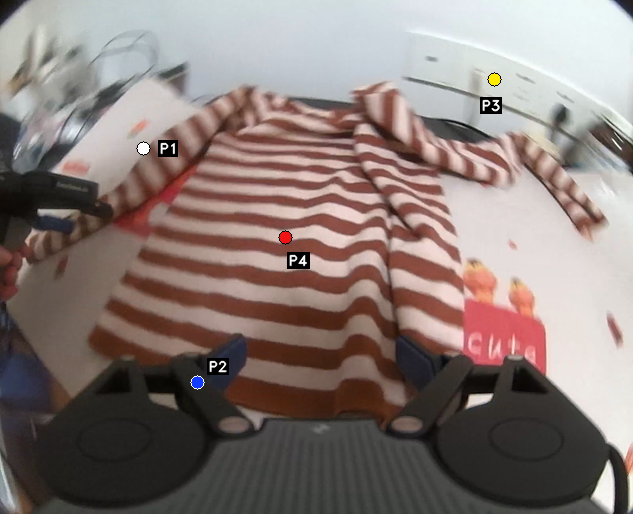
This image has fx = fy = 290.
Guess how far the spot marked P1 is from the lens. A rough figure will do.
It's about 14 in away.

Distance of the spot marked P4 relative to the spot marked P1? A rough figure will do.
It comes to 12 in.

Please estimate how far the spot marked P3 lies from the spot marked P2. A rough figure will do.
Approximately 23 in.

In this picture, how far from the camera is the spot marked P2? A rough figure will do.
3 in, roughly.

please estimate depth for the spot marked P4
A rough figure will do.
Close to 9 in.

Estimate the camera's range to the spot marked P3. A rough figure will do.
The spot marked P3 sits about 14 in away.

